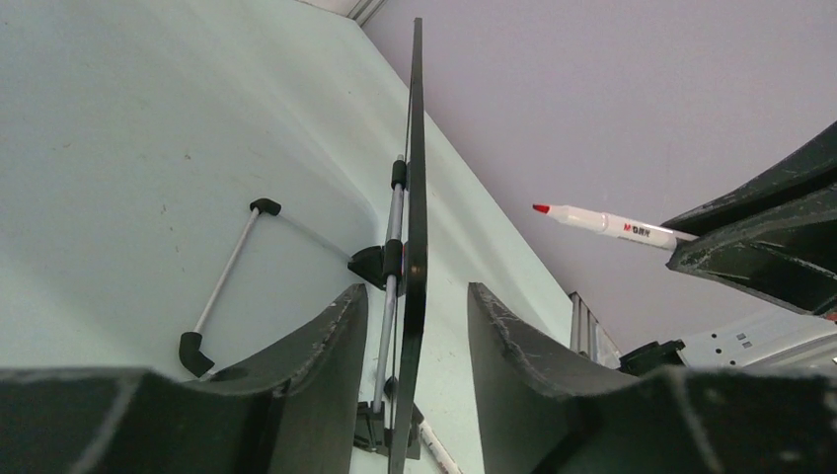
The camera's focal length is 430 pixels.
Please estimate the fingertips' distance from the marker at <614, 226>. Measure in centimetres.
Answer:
9.7
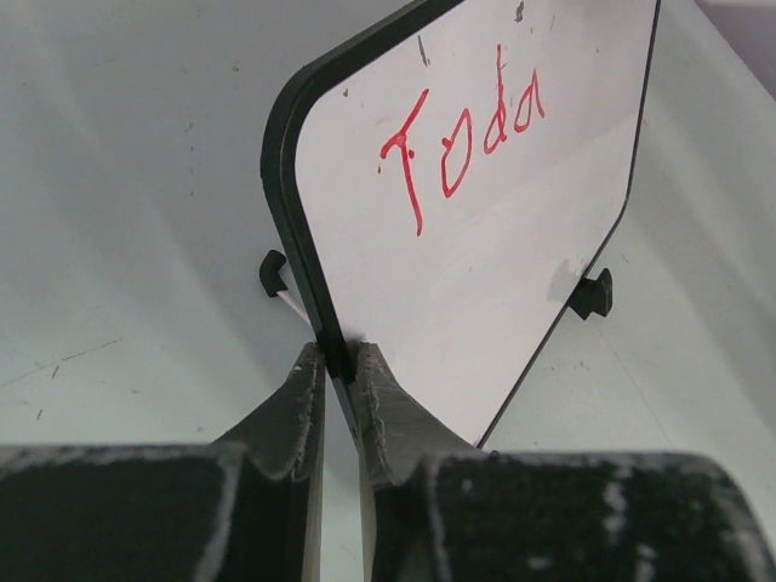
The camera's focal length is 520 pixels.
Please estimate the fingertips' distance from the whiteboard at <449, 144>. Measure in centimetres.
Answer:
6.9
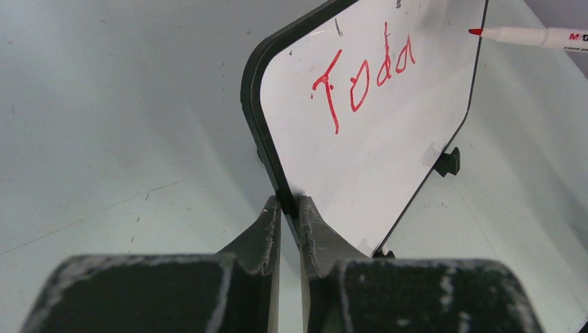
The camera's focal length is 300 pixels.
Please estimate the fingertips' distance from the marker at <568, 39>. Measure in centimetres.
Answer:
16.3
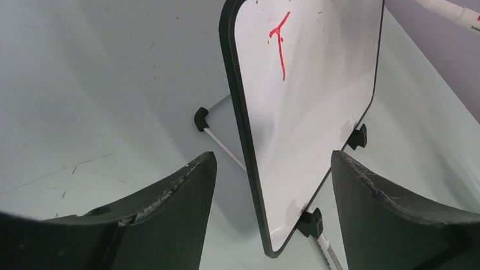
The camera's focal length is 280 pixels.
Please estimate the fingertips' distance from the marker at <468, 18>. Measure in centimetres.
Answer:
14.1
